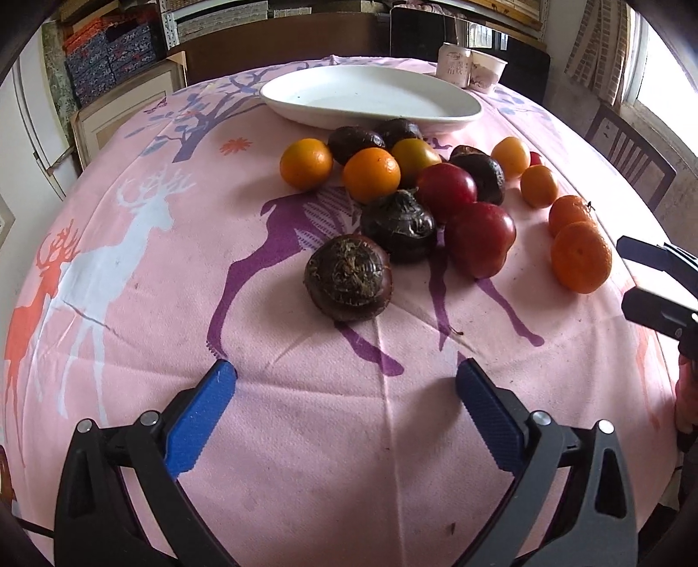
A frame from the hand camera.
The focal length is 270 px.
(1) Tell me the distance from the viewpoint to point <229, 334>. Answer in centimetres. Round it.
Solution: 12 cm
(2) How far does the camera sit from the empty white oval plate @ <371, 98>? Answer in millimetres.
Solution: 279 mm
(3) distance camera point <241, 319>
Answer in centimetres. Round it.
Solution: 13 cm
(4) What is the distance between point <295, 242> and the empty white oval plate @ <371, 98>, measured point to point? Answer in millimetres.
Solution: 256 mm
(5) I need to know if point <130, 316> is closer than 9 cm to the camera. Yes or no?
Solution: No
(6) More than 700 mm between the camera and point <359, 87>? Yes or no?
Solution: No
